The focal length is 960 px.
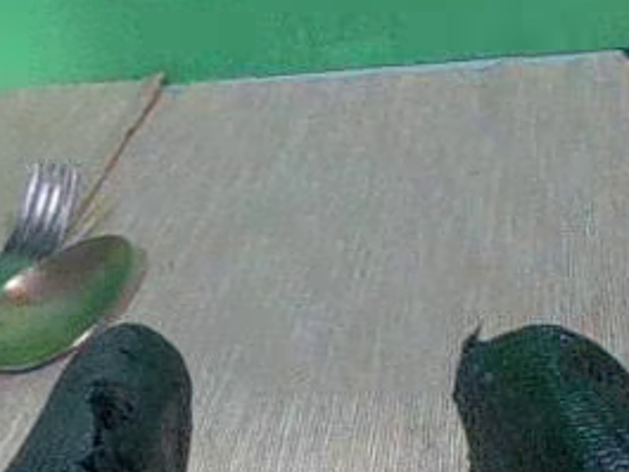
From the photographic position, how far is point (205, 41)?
1.451ft

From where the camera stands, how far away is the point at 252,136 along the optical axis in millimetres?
413

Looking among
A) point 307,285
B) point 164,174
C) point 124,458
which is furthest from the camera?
point 164,174

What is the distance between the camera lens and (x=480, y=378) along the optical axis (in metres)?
0.095

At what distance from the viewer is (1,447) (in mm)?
281

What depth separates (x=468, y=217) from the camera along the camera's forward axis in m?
0.347

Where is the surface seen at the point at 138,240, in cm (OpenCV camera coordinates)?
(-6.7, 0.2, 36.2)

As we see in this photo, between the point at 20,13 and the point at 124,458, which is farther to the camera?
the point at 20,13

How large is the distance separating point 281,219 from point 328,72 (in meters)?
0.105

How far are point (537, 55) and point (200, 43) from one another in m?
0.150

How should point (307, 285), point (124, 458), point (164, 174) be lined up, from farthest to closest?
1. point (164, 174)
2. point (307, 285)
3. point (124, 458)

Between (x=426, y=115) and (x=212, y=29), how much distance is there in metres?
0.107

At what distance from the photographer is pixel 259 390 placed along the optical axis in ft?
0.952

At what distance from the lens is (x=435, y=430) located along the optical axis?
0.269 m

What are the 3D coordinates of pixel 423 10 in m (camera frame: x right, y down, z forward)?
(0.046, -0.095, 0.414)

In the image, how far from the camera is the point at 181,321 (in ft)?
1.050

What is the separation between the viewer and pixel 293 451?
269 mm

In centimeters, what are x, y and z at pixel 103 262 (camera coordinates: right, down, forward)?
(-7.4, 0.9, 33.3)

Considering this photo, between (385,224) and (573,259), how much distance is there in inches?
2.64

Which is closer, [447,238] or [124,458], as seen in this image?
[124,458]

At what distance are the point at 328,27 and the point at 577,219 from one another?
0.150 metres

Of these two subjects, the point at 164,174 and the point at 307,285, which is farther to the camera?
the point at 164,174
